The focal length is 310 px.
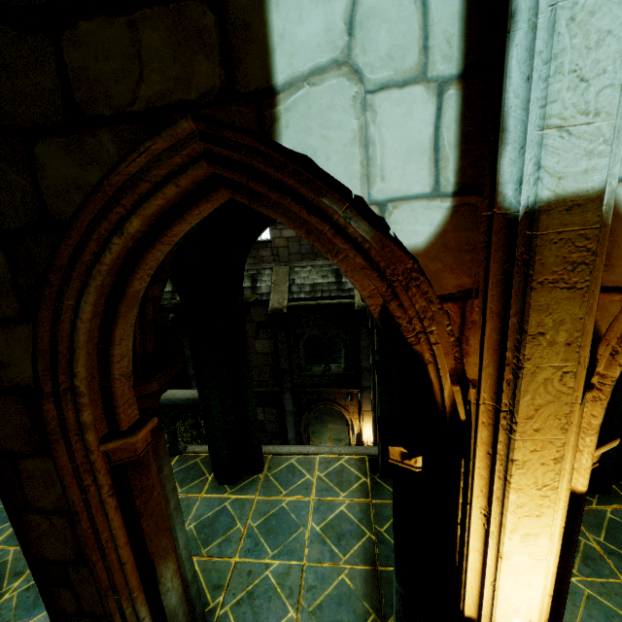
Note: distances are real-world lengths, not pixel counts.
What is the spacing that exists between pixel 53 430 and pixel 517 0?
3151 millimetres

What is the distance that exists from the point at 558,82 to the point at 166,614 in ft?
13.9

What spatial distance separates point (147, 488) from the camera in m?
2.35

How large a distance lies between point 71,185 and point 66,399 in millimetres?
1316

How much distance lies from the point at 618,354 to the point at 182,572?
3940mm

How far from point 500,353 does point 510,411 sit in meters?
0.28

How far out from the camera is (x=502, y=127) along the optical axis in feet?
4.08

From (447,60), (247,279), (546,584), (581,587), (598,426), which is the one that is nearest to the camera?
(447,60)

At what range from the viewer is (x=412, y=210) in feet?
4.56

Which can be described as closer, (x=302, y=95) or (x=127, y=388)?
(x=302, y=95)

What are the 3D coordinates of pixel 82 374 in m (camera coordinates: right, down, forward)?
(-1.41, 0.39, 1.92)

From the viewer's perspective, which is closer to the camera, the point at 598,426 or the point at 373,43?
the point at 373,43

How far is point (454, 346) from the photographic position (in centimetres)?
152

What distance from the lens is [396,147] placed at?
133 centimetres

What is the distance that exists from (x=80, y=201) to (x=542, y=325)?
2214 mm

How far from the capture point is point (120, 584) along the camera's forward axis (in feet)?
7.79

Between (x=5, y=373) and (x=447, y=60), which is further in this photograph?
(x=5, y=373)

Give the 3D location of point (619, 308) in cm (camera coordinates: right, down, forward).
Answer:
(139, -1, 140)

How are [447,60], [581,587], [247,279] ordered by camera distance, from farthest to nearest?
[247,279] → [581,587] → [447,60]

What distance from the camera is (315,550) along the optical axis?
4285mm

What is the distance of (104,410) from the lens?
2160 millimetres

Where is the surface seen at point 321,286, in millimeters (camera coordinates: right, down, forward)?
(466, -1132, 14203)

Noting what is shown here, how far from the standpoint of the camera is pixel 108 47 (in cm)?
134
